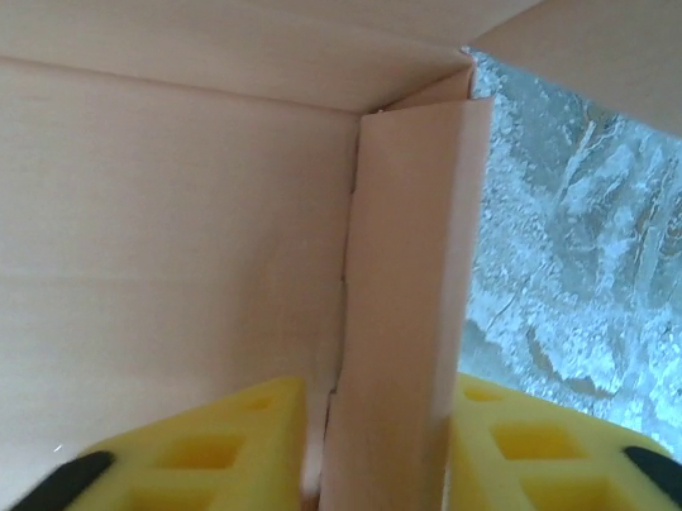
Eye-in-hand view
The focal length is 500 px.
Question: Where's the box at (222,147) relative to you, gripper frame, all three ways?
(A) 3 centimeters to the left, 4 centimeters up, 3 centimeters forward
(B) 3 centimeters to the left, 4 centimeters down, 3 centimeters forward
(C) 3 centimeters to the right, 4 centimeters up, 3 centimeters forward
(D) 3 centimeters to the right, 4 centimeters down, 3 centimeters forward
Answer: A

